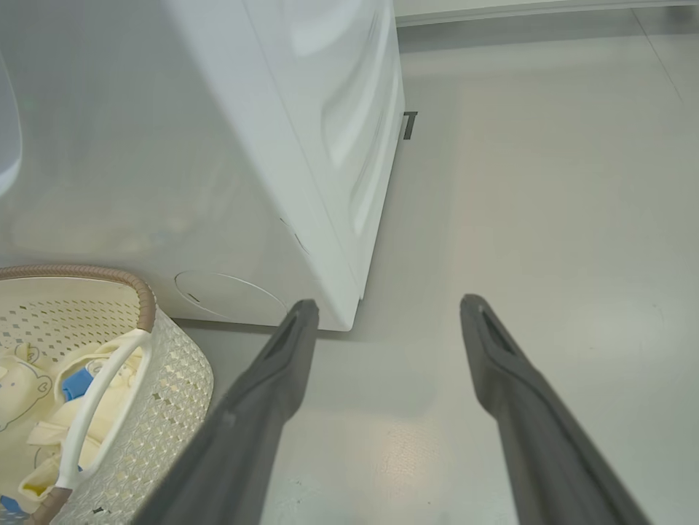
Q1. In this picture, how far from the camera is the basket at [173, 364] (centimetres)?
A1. 32.6

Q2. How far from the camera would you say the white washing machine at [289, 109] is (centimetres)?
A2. 23.5

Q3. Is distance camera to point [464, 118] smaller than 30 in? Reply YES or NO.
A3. YES

